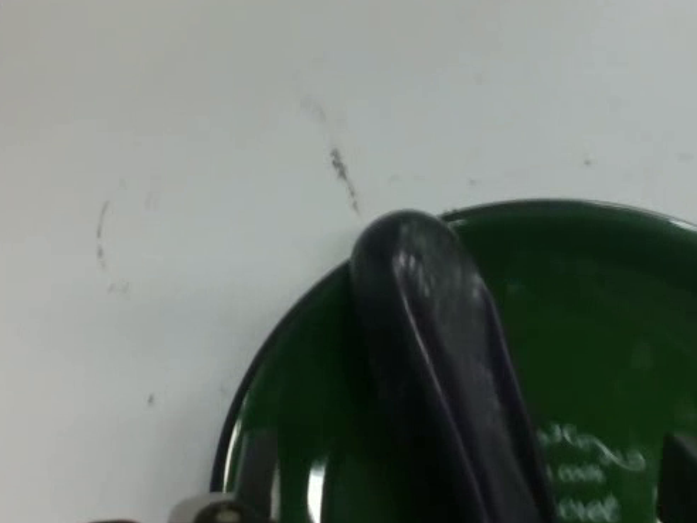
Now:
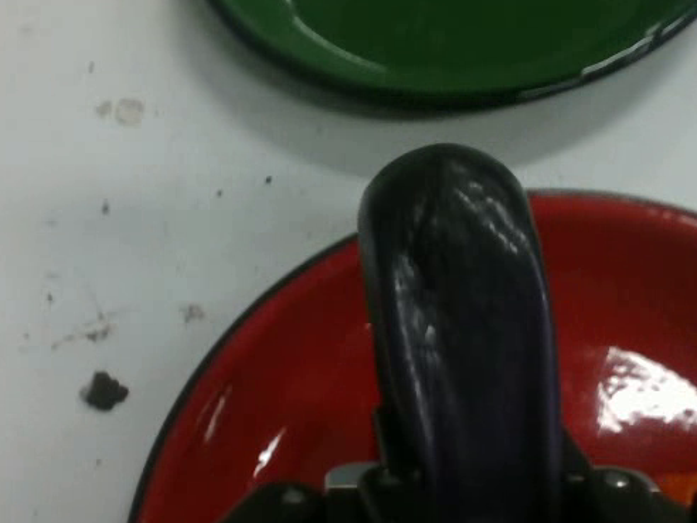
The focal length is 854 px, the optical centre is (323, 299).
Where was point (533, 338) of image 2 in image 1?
moved
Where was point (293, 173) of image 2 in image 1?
out of view
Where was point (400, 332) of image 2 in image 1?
moved
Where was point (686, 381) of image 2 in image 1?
out of view
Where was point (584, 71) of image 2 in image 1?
out of view
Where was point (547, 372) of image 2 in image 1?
moved
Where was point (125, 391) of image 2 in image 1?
out of view
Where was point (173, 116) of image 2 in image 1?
out of view
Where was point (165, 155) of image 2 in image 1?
out of view
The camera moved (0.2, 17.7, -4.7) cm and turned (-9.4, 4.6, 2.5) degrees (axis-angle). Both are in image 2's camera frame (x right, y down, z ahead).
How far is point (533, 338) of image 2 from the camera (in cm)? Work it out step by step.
In image 1: it moved, so can't triangulate
Depth ≈ 15.2 cm
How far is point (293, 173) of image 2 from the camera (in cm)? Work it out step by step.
In image 1: out of view, so can't triangulate
Depth ≈ 32.1 cm
